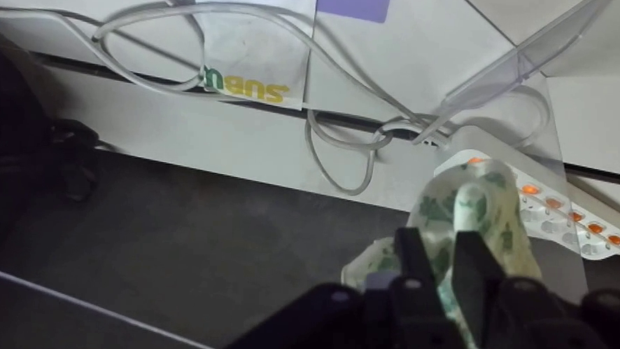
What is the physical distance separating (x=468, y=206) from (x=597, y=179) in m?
0.563

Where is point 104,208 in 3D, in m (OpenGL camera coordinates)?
(-0.301, -0.051, -0.779)

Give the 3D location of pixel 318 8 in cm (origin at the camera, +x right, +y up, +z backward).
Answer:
(1.0, 16.9, -54.0)

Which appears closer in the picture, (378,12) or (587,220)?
(378,12)

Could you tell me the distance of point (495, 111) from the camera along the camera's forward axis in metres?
0.593

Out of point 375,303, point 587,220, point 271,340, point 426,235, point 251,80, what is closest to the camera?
point 271,340

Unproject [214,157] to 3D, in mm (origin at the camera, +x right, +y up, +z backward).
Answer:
(-139, 24, -771)

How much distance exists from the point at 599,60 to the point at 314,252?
1.443 ft

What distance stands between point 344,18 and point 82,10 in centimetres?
29.6

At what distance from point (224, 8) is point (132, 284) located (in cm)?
39.6

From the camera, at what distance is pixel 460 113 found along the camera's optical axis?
60.6 cm

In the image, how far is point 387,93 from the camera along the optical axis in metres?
0.609

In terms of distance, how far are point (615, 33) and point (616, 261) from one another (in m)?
0.446

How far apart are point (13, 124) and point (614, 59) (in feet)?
2.384

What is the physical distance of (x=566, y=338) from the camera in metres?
0.094

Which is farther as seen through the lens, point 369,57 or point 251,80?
point 251,80

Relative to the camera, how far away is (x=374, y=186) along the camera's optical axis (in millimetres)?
747

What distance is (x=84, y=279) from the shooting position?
722mm

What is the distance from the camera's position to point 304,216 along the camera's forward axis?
780 millimetres

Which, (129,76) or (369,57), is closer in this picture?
(369,57)

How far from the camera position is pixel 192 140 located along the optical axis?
0.749m

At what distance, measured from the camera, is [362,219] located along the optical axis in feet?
2.567

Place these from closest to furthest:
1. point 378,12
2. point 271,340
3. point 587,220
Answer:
point 271,340, point 378,12, point 587,220
